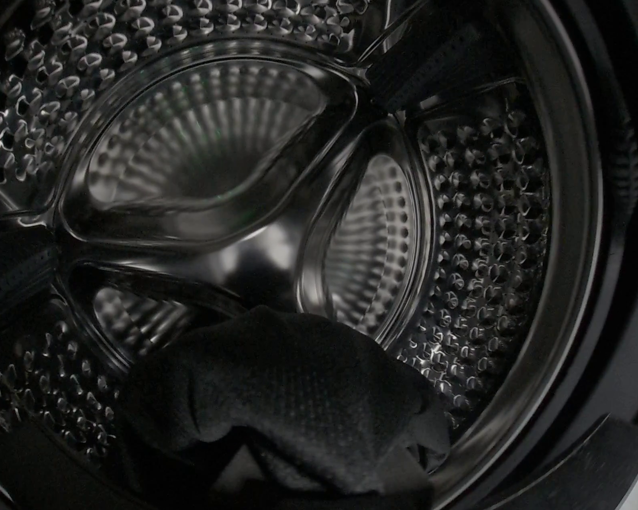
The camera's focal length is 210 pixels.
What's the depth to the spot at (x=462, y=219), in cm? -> Roughly 23.4cm
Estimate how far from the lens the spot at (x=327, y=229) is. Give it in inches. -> Roughly 8.6in
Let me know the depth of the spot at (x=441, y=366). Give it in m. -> Roughly 0.227m
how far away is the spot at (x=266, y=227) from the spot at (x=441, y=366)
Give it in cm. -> Roughly 27.0cm
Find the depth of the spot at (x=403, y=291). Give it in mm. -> Roughly 327mm
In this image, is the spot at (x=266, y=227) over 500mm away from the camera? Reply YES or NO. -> NO
